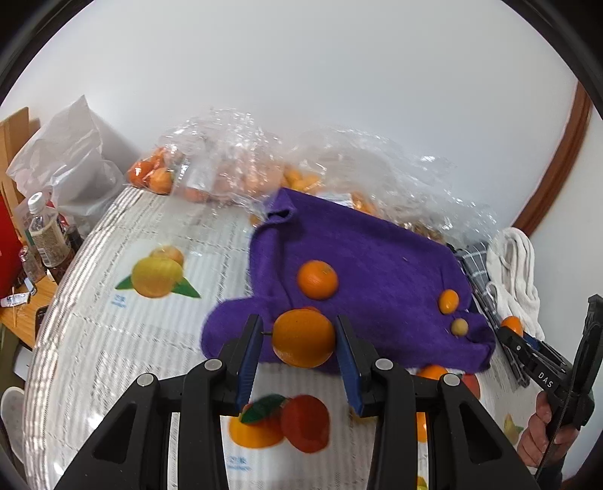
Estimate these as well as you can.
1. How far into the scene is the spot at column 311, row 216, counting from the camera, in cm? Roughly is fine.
31
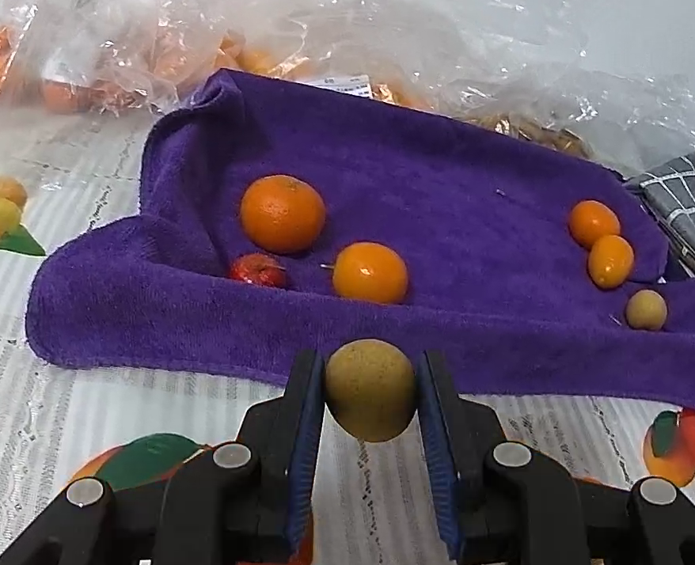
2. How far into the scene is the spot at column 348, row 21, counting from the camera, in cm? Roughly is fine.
33
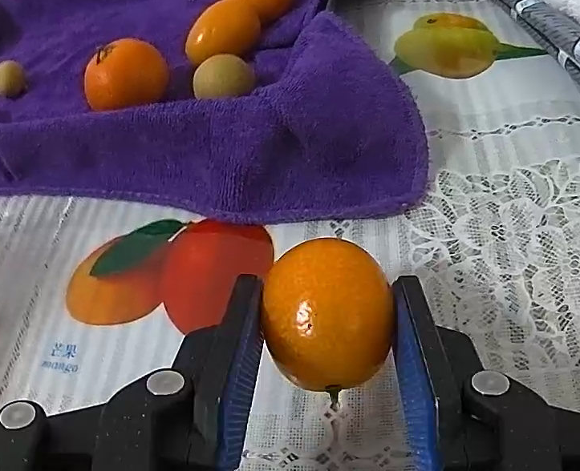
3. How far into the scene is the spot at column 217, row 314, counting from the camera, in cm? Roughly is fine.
16
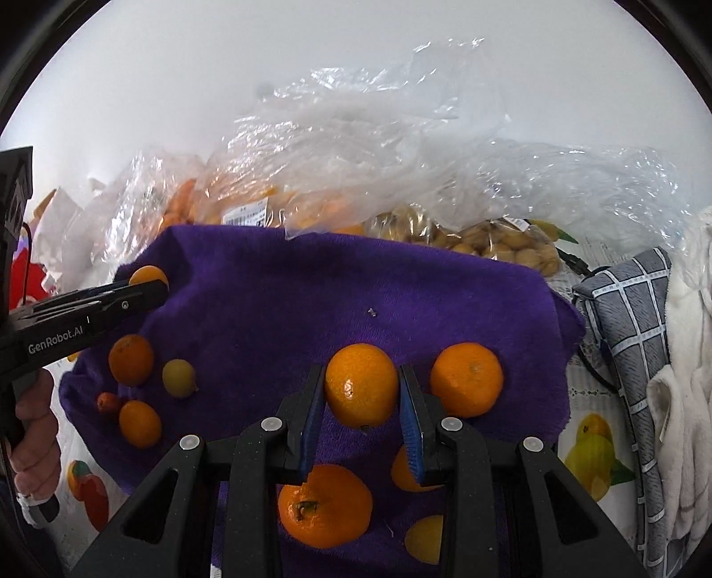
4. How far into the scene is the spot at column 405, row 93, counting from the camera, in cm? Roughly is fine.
15
